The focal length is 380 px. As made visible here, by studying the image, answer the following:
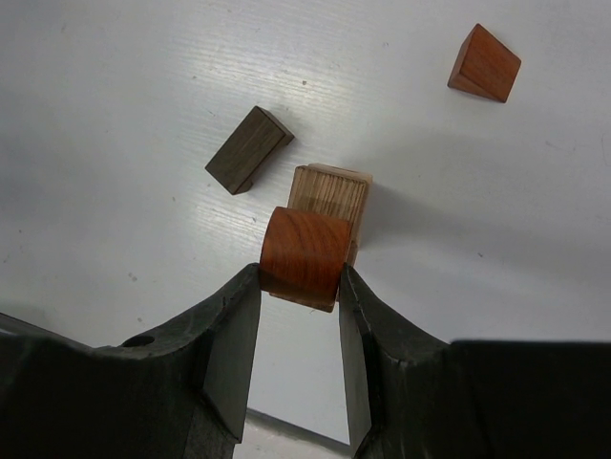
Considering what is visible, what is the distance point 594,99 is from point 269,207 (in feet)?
0.79

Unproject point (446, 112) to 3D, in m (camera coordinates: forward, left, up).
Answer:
(0.268, -0.095, 0.082)

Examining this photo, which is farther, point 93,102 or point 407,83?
point 93,102

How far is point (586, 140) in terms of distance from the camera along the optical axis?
0.26m

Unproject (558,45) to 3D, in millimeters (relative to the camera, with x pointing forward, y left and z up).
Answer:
(249, -165, 122)

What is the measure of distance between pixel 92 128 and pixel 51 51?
0.07 meters

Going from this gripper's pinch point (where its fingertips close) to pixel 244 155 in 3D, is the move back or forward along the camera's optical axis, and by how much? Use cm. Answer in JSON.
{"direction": "forward", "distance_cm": 11.9}

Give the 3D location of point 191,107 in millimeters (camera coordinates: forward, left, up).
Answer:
(298, 97, 95)

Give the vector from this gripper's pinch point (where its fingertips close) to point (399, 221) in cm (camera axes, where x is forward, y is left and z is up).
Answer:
(13.7, -7.1, 2.3)

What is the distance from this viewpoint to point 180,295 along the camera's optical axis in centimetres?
32.9

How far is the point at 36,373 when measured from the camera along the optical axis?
0.04m

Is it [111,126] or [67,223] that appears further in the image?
[67,223]

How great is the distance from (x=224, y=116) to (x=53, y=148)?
0.16m

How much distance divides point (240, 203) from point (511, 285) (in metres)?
0.22

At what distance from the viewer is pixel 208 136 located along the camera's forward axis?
11.80 inches

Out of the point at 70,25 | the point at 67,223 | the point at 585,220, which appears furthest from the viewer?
the point at 67,223

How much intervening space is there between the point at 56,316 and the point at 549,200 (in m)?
0.44

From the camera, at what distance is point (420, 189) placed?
0.918 ft

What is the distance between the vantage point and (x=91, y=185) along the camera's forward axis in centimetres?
32.5

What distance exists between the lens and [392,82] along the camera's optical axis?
270 mm

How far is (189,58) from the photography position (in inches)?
11.47

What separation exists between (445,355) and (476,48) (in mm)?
239

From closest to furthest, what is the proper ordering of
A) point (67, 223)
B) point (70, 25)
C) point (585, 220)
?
point (585, 220) < point (70, 25) < point (67, 223)

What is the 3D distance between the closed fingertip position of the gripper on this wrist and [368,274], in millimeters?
157

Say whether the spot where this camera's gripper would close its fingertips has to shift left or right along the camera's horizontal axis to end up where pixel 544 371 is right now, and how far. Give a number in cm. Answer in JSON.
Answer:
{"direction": "right", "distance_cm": 2.5}

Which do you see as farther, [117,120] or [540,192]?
[117,120]

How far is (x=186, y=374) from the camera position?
6.5cm
